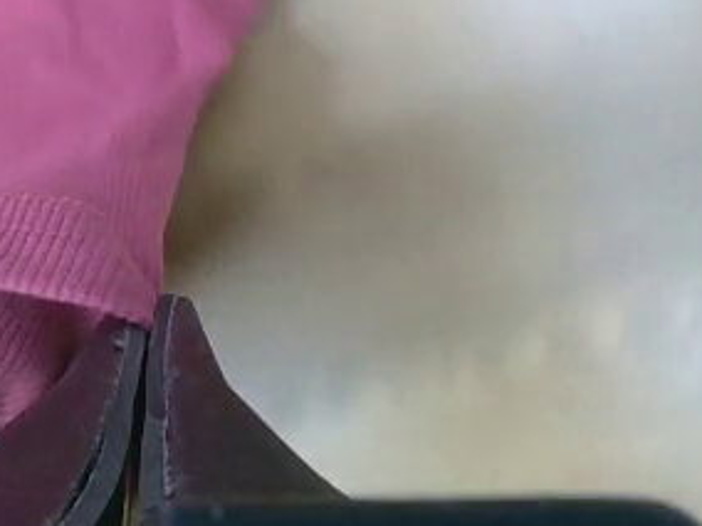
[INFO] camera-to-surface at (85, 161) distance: 30.4 centimeters
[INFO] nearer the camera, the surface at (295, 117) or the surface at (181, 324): the surface at (181, 324)
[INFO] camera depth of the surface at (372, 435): 31.7 centimeters
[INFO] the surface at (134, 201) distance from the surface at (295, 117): 5.6 centimeters
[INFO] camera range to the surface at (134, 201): 29.9 centimeters
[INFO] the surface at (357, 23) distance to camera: 29.6 centimeters
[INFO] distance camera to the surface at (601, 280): 30.2 centimeters
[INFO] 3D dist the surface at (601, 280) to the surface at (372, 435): 8.4 centimeters
